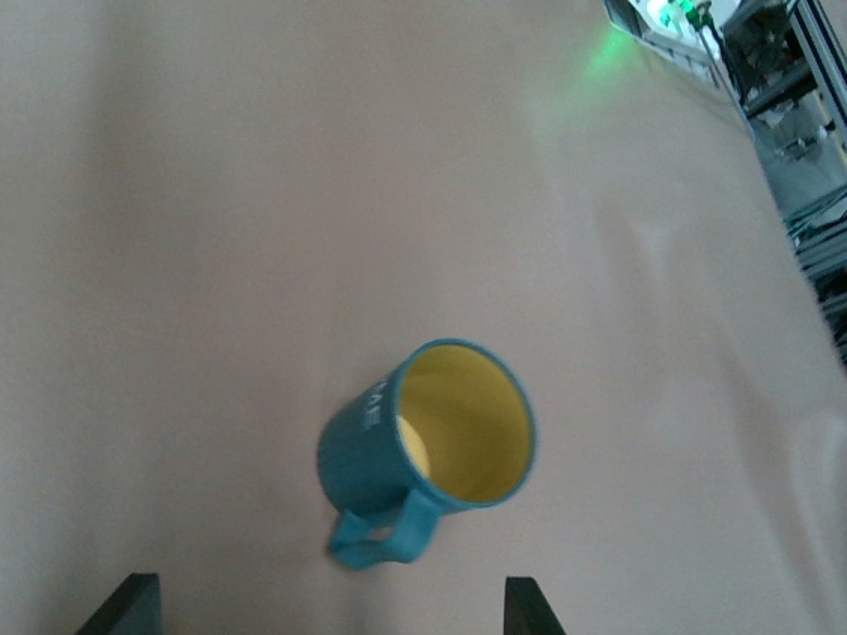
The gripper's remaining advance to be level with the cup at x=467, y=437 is 129 millimeters.
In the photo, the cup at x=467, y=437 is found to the right of the gripper.
